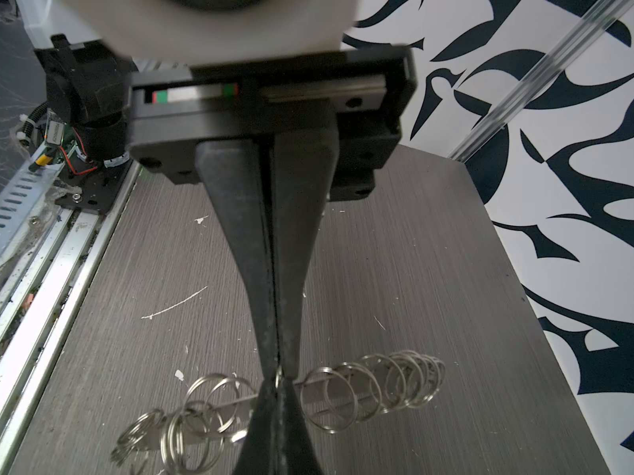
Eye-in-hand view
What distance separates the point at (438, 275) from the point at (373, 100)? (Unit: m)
0.454
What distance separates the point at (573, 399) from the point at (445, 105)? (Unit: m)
0.583
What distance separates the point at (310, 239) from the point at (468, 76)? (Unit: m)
0.728
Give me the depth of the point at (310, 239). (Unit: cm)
8.8
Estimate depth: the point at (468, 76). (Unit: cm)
64.7
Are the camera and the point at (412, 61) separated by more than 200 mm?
nope
